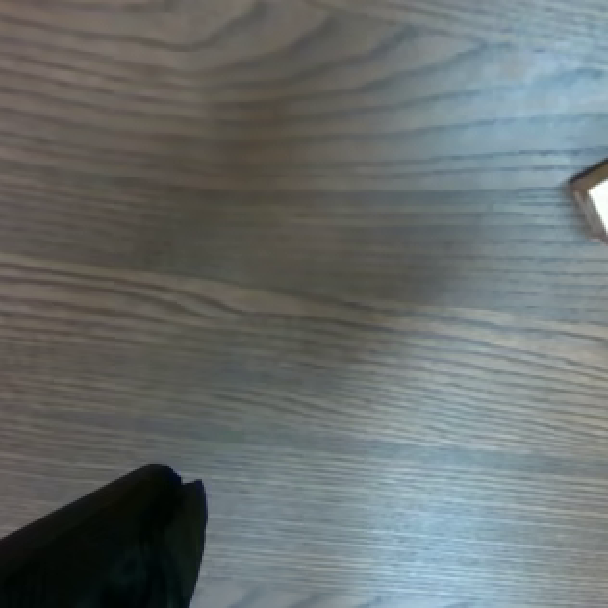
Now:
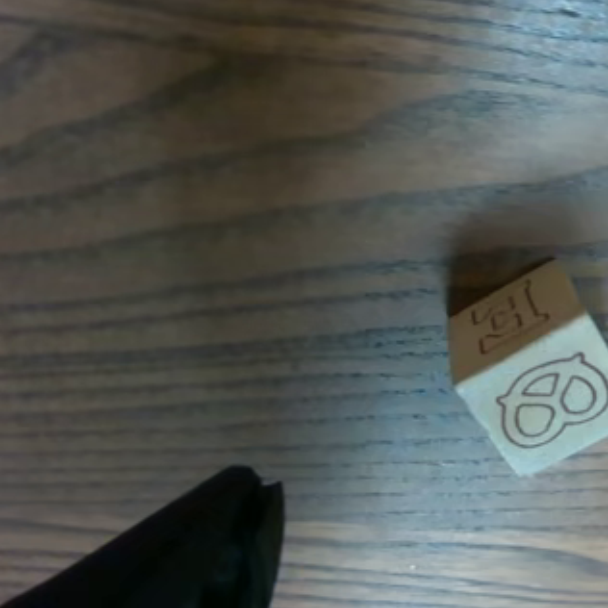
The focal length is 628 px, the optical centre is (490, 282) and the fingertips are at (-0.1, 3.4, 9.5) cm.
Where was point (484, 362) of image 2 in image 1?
[602, 181]
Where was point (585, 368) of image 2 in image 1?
out of view
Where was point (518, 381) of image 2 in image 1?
out of view
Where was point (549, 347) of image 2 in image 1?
out of view
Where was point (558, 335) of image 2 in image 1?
out of view
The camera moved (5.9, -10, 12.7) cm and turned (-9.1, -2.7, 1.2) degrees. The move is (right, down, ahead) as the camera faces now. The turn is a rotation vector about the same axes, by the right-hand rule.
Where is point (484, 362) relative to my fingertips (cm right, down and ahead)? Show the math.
Same point in image 1: (602, 181)
Lens distortion: small
Corrected for the turn = (602, 181) rotated by (9.1, 2.7, -1.2) degrees = (635, 71)
Disparity in y = 71 − 362 = -291 px
Pixels from centre = 71 − 282 = -211 px
Depth = (focal length × move down − pixels from centre × move ahead) ÷ disparity = (628 × (-10) − (-211) × 12.7) ÷ (-291) = (-6280 − (-2679.7)) ÷ (-291) = -3600.3 ÷ (-291) = 12.4 cm
Right of the camera = (x − centre x) × depth ÷ focal length = (484 − 490) × 12.4 ÷ 628 = -0.1 cm
Down from the camera = (y − centre y) × depth ÷ focal length = (362 − 282) × 12.4 ÷ 628 = 1.6 cm
Offset = (right, down, depth) − fingertips = (-0.1, 1.6, 12.4) − (-0.1, 3.4, 9.5) = (0.0, -1.8, 2.9) cm
Between the fingers? no
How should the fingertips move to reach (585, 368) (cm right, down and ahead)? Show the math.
Same point in image 1: out of view, so can't triangulate
Depth ≈ 12.3 cm
Right of the camera = (x − centre x) × depth ÷ focal length = (585 − 490) × 12.3 ÷ 628 = 1.9 cm
Down from the camera = (y − centre y) × depth ÷ focal length = (368 − 282) × 12.3 ÷ 628 = 1.7 cm
Offset = (right, down, depth) − fingertips = (1.9, 1.7, 12.3) − (-0.1, 3.4, 9.5) = (2.0, -1.7, 2.8) cm
Between the fingers? no
